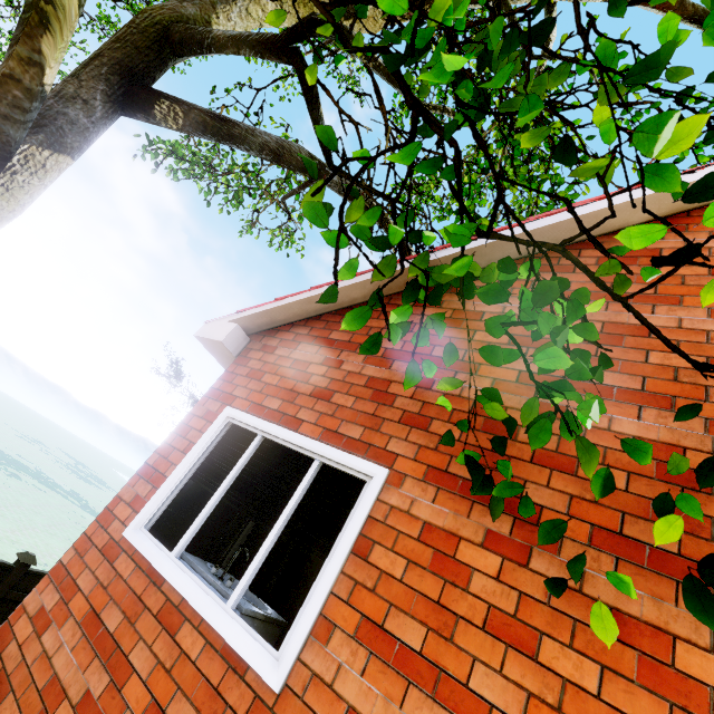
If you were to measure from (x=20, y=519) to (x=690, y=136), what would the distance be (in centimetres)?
2407

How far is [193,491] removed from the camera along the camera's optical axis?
4086mm

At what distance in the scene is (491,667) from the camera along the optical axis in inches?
69.4

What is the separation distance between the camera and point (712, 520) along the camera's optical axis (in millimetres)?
1843

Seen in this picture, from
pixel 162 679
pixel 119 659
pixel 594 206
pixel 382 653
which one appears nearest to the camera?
pixel 382 653

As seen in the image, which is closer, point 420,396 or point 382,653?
point 382,653

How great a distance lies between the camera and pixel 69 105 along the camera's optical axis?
3.44m

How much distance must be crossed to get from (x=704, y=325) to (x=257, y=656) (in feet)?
12.2

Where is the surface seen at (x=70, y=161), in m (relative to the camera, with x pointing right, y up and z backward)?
(-2.91, 1.99, -3.62)

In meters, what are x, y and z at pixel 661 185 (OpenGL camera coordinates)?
(1.11, 0.62, -1.30)

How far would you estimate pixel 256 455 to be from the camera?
11.0ft

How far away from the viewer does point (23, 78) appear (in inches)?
115

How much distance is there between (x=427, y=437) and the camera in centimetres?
273

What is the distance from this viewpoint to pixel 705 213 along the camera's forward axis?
3.39ft

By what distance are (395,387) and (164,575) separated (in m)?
2.32

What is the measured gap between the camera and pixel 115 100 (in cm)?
366

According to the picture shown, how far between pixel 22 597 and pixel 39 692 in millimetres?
6552

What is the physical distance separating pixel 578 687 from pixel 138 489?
11.9 feet

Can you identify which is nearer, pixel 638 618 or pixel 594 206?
pixel 638 618

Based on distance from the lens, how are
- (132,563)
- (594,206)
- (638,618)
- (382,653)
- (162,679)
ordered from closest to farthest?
(638,618)
(382,653)
(162,679)
(132,563)
(594,206)

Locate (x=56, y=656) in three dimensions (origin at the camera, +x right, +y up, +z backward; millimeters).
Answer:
(-2189, -2181, -2600)

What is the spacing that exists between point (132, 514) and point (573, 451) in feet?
12.1
